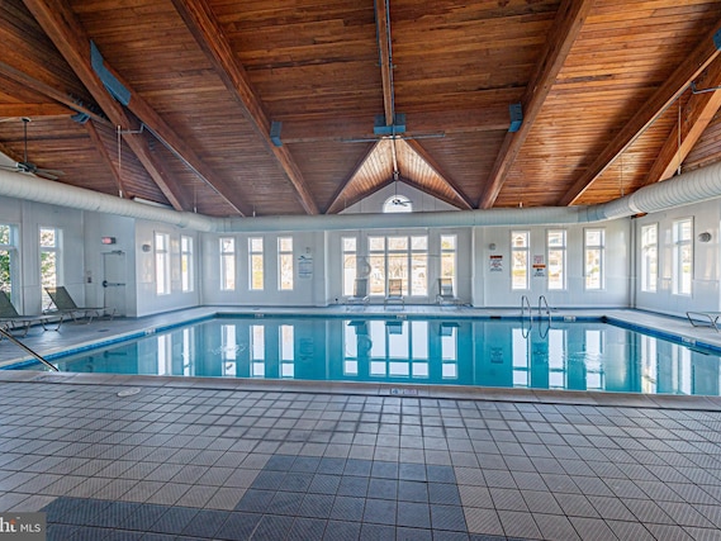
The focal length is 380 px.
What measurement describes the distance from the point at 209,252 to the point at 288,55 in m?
7.46

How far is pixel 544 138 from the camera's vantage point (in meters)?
6.94

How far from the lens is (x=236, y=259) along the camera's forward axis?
1134cm

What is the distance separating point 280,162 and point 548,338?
5.89 m

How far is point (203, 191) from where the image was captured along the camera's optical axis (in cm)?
921

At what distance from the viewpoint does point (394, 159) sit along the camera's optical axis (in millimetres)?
9141

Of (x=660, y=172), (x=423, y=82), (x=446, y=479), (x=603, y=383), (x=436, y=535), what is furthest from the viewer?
(x=660, y=172)

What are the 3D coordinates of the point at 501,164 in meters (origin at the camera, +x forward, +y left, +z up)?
(7.03, -2.61, 1.97)

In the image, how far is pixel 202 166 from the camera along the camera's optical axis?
772cm

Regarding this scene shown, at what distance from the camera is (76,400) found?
327 centimetres

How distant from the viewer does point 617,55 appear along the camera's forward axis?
5044 millimetres

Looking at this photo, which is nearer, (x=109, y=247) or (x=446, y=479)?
(x=446, y=479)

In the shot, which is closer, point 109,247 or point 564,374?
point 564,374

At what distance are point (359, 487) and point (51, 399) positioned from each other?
2955 millimetres

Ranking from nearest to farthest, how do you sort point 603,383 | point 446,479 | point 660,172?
point 446,479, point 603,383, point 660,172

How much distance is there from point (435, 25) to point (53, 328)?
831 cm

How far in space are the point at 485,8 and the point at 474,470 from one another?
4.87m

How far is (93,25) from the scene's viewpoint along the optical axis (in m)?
4.79

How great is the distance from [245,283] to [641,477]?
1051 cm

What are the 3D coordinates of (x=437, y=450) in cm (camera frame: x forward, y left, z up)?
(236, -48, -112)

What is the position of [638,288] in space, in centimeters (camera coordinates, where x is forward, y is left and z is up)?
(960, -704, -45)

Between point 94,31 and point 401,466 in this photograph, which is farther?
point 94,31

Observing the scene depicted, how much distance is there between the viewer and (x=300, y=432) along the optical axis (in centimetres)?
262
